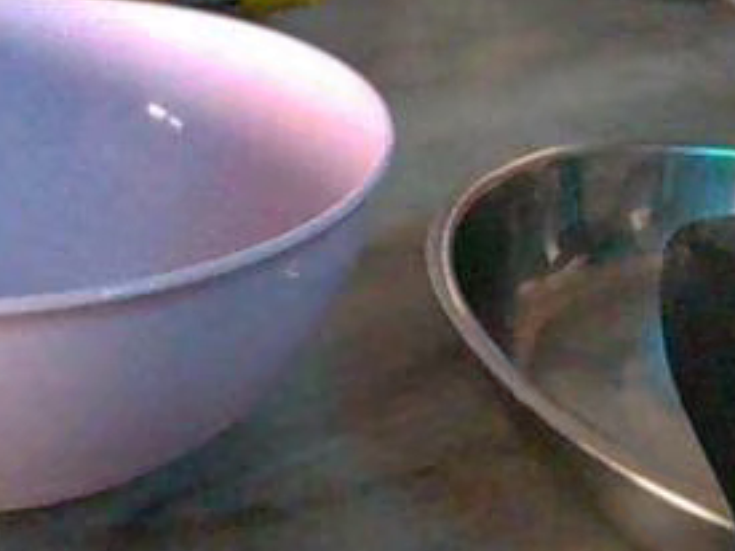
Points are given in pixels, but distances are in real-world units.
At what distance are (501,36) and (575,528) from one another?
1.033 ft

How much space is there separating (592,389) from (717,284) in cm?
14.3

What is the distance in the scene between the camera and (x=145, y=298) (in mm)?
138

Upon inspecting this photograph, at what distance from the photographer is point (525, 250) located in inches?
10.14

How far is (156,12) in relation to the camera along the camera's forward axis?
24.8 cm

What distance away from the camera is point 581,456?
0.177 meters

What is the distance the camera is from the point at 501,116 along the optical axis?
387 millimetres

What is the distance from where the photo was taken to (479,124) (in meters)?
0.380

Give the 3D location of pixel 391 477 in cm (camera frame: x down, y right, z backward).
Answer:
(3.7, 0.4, -20.6)

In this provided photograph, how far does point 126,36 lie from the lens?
0.815 feet

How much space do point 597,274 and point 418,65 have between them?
0.192 meters

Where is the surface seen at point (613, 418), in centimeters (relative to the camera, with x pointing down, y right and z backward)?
(2.8, 4.9, -23.0)

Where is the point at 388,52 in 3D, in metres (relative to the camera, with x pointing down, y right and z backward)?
(-0.092, 0.009, -0.442)

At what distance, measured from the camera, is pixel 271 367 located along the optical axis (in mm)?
170

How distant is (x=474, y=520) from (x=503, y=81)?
0.257 meters

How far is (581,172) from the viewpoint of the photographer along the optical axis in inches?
10.37

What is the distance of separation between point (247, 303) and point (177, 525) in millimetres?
58
